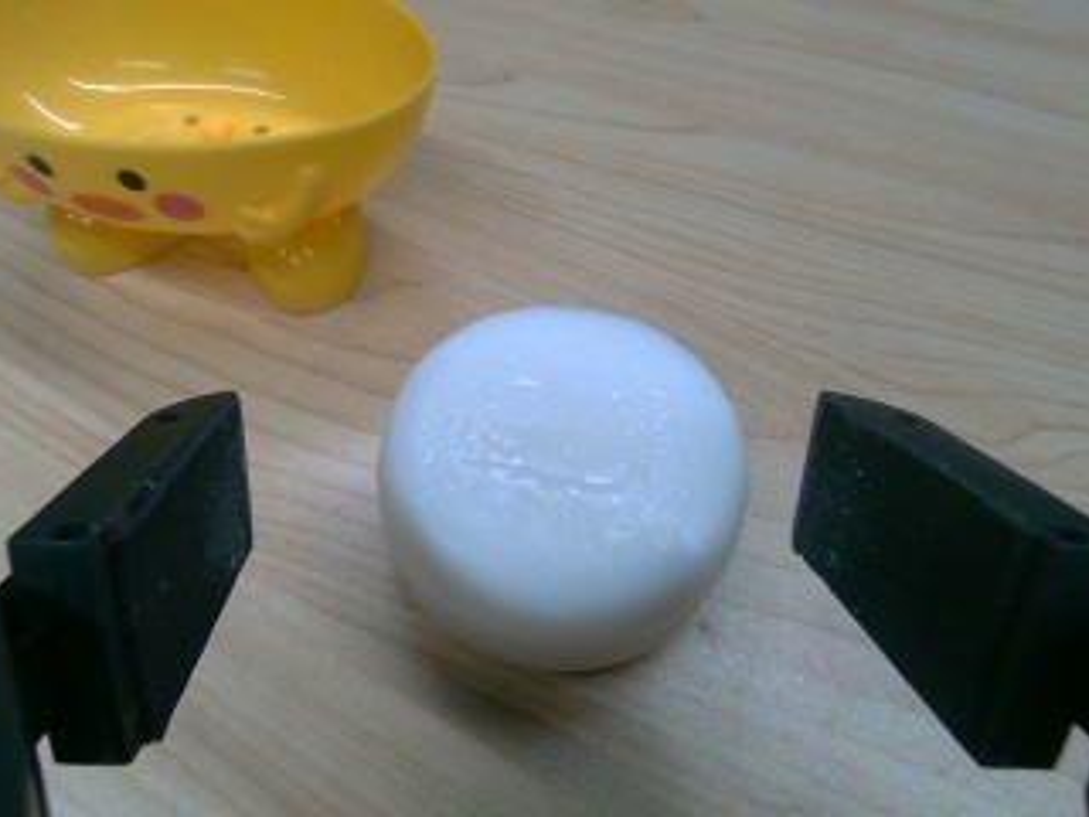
the wooden table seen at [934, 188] or the white round puck in front = The white round puck
the white round puck measured width = 0.061 metres
Euclidean the white round puck seen at [566, 481]–the wooden table = 0.166 metres
